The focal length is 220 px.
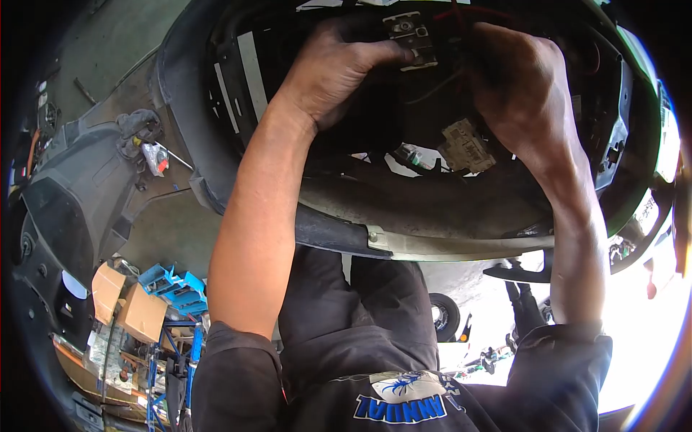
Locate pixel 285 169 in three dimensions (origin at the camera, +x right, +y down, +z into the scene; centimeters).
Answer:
(-5.3, -4.5, 17.7)

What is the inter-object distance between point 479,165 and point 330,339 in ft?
1.265

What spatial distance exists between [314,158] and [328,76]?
257 millimetres

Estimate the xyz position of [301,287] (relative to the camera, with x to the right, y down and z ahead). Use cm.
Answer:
(-9.9, 13.5, 44.4)

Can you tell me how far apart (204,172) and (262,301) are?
19.5 cm

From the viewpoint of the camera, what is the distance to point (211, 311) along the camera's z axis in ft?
0.632

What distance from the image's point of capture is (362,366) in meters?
0.340

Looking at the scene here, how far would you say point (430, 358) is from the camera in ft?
1.273

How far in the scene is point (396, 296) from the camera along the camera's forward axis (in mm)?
456

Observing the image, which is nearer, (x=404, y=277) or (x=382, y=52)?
(x=382, y=52)

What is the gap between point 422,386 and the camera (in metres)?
0.196

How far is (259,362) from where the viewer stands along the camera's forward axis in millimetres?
182

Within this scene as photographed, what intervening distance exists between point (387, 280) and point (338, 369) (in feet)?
0.768

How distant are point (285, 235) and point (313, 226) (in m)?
0.072

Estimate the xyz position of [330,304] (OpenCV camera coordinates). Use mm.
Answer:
(-39, 168, 435)

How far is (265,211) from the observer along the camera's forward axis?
0.180 m

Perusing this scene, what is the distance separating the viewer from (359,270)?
0.564 metres

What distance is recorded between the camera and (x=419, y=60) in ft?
0.520

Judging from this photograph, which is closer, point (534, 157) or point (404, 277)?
point (534, 157)

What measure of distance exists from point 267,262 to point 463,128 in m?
0.272
